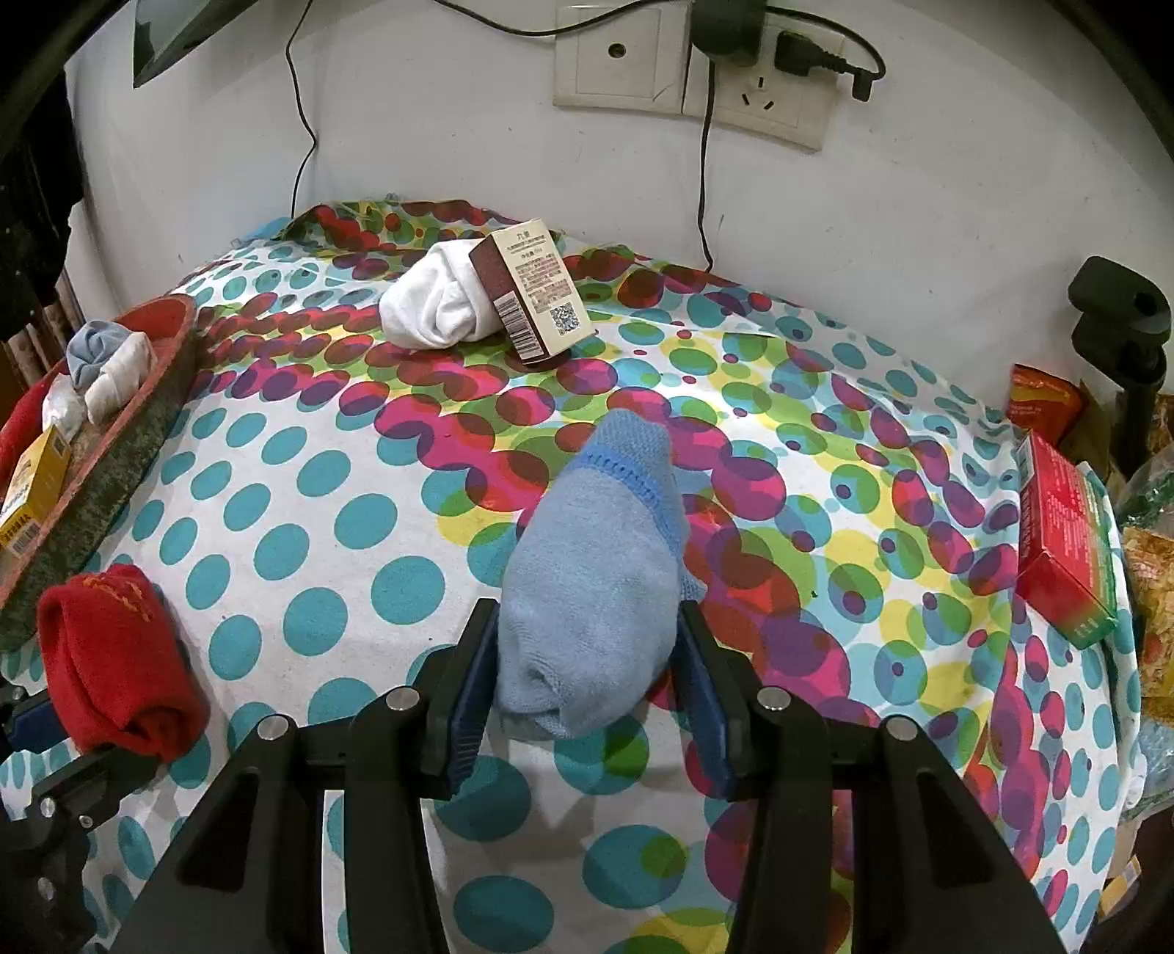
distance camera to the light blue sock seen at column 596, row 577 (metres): 0.079
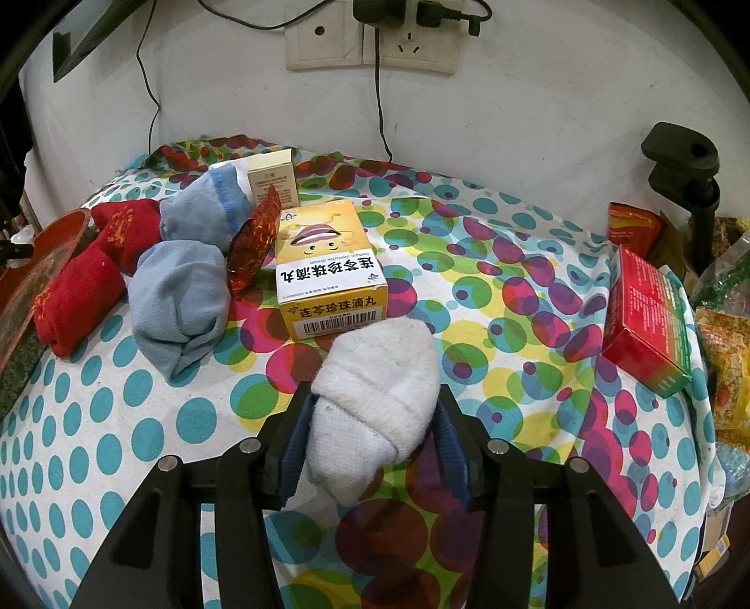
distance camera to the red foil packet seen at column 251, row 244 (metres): 0.139
